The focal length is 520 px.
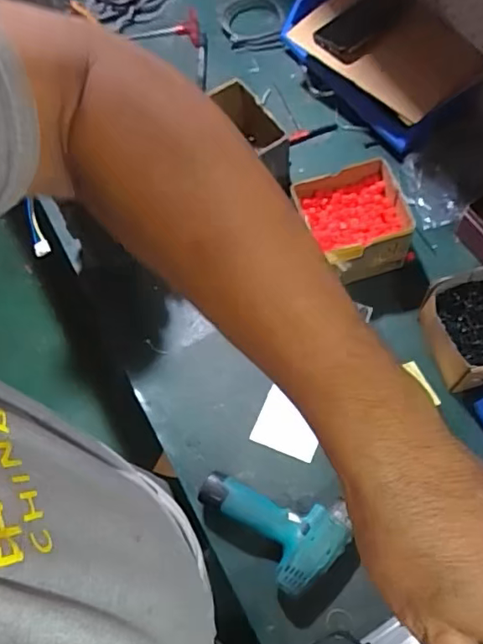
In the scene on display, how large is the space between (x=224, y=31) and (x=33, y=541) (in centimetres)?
108.9

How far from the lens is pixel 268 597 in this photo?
25.32 inches

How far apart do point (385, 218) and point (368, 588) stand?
1.761 feet

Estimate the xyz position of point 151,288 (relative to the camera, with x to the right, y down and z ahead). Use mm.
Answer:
(-146, -40, 893)

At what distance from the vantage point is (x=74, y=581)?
0.23m

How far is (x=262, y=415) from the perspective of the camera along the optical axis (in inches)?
29.68

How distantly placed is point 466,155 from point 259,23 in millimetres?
485

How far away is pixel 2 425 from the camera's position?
237 mm

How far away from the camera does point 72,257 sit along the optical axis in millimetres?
903

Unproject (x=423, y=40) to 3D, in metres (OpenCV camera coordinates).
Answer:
(0.301, -0.442, 0.927)

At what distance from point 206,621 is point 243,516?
0.32m

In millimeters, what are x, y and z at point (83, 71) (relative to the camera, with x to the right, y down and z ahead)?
(-69, -106, 258)

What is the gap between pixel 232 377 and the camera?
0.79 m

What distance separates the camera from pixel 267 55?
42.68 inches

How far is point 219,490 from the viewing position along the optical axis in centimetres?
67.1

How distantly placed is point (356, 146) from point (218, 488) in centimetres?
65.2

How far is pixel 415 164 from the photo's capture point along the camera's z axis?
88.8 centimetres
